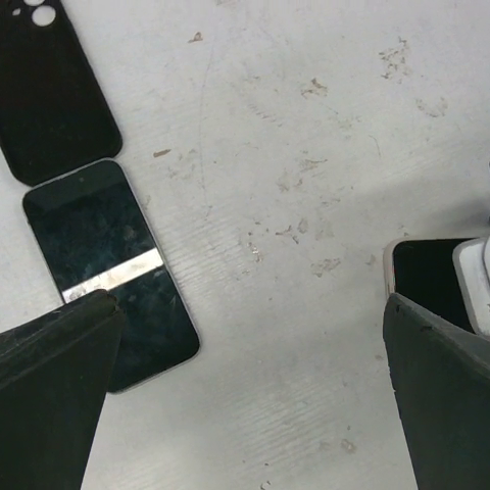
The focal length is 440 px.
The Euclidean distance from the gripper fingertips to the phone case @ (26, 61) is 270 millimeters.
